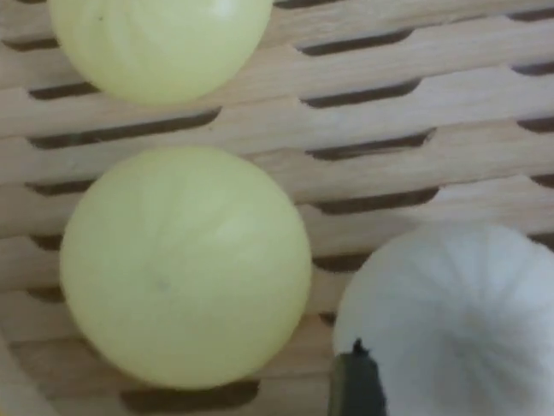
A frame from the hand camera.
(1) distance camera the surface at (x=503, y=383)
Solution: Somewhere near 147 mm.
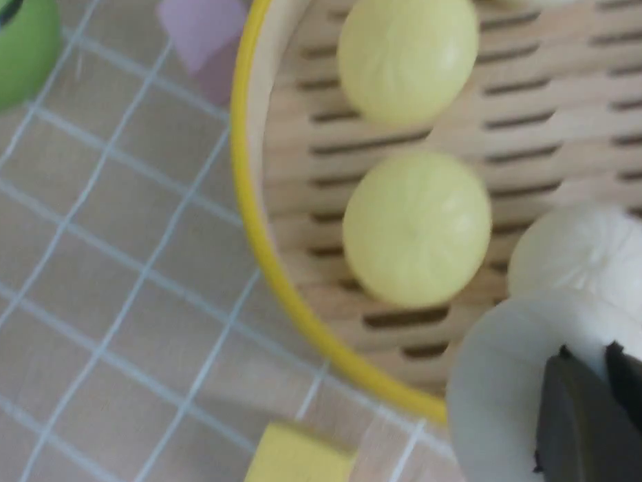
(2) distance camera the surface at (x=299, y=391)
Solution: Somewhere near 280 mm.
